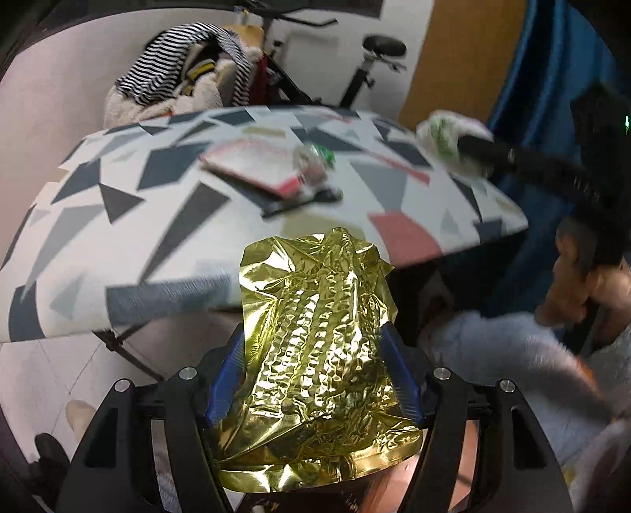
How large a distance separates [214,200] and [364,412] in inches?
9.72

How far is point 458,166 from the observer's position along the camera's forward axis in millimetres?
142

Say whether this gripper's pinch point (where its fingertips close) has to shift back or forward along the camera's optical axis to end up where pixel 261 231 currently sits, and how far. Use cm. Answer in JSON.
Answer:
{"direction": "forward", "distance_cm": 9.7}

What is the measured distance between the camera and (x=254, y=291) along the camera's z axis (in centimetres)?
11.5

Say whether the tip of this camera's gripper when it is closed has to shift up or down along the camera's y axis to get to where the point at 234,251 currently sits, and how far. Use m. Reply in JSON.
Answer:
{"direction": "up", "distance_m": 0.044}

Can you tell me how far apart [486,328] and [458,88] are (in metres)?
0.719

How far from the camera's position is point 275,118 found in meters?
0.487

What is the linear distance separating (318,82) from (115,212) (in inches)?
55.19

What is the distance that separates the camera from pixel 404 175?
0.371 meters

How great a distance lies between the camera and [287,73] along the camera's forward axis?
3.826 ft

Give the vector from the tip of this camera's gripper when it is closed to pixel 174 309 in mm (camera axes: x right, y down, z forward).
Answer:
(-109, 2, 35)

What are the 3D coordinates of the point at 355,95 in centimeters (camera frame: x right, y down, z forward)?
(20.1, -78.9, 94.0)

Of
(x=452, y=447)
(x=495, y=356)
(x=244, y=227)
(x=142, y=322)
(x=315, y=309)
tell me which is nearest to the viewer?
(x=452, y=447)

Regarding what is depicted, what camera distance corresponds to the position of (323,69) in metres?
1.085

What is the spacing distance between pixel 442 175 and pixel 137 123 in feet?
2.455

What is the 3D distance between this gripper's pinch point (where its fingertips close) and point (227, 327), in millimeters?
608

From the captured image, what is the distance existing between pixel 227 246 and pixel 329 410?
0.552 feet

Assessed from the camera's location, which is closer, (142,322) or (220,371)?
(220,371)

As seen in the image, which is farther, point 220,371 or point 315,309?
point 315,309

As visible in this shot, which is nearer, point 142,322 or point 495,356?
point 142,322

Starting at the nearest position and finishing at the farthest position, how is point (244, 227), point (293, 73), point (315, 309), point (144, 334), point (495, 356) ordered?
point (315, 309) → point (244, 227) → point (495, 356) → point (144, 334) → point (293, 73)

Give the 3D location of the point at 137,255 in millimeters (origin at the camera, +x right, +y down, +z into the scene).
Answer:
(-165, -7, 183)

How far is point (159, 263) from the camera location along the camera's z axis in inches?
7.20

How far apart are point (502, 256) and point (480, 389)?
24.52 inches

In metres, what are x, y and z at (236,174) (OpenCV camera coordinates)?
(-0.092, -0.105, 0.267)

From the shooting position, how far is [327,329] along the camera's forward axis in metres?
0.102

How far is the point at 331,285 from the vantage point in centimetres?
11.7
